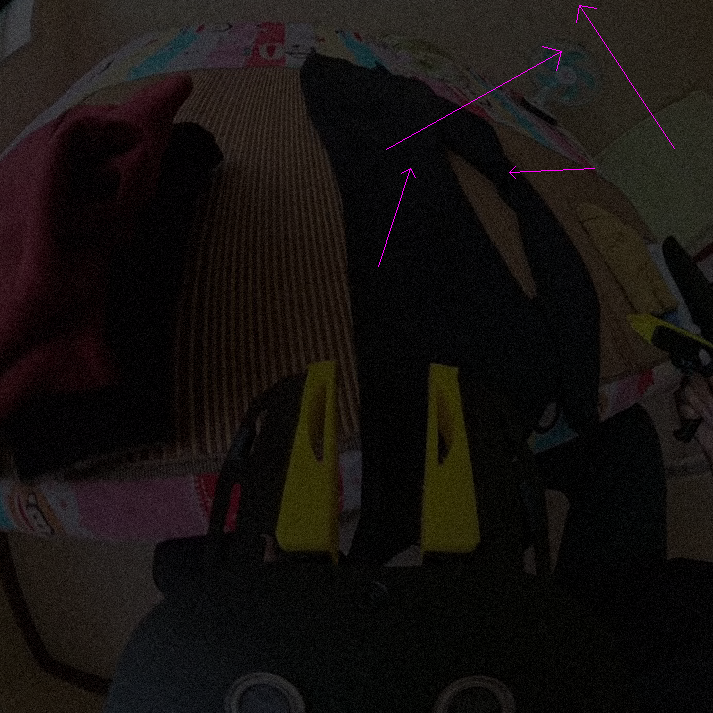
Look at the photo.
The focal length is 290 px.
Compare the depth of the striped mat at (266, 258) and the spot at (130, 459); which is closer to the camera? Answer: spot at (130, 459)
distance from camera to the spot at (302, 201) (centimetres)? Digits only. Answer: 28.9
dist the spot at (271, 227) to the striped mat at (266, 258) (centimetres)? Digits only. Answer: 4.0
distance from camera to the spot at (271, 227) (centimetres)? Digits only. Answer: 26.7
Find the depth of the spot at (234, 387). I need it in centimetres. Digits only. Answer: 20.3
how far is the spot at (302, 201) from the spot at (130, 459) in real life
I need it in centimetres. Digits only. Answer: 28.6
